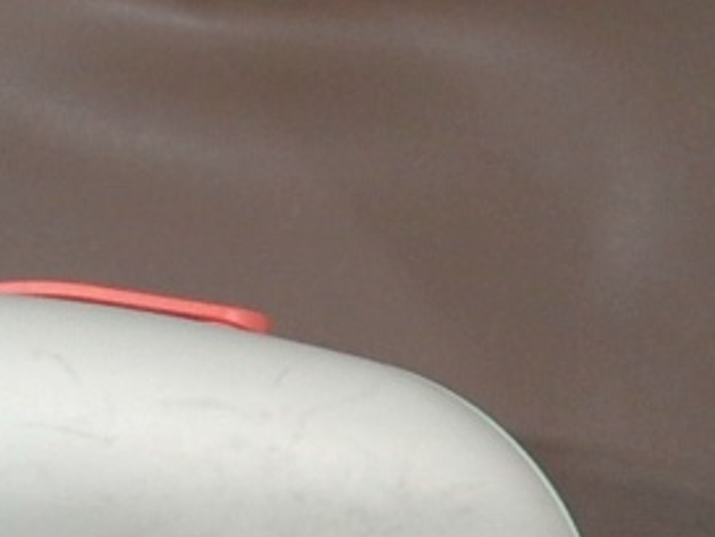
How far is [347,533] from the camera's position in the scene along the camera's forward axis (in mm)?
167

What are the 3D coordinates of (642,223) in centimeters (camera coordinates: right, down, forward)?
(10.3, -1.6, 36.3)

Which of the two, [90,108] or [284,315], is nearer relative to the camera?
[284,315]

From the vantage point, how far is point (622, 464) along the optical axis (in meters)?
0.340

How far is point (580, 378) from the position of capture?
35.2 cm

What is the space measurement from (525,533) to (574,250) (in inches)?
8.39

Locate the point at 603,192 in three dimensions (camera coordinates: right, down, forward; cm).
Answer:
(9.0, -2.7, 37.0)

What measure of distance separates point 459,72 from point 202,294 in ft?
0.429

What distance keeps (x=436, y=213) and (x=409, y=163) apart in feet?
0.075

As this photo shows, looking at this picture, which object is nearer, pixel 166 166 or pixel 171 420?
pixel 171 420

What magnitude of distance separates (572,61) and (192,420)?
10.23 inches

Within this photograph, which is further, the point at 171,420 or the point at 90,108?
the point at 90,108

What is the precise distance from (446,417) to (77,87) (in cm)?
29.9

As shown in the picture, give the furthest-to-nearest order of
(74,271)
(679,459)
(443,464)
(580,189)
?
(74,271), (580,189), (679,459), (443,464)

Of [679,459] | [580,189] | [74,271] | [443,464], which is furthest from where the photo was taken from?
[74,271]

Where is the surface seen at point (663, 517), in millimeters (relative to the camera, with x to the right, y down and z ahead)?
(103, 84, 333)

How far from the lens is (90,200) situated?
40.9cm

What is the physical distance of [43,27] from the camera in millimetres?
435

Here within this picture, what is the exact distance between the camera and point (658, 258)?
0.359 m

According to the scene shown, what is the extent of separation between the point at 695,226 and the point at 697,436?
7.5cm

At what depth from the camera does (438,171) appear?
384 mm

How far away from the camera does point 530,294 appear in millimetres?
364

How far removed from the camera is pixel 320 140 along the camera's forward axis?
1.304 feet
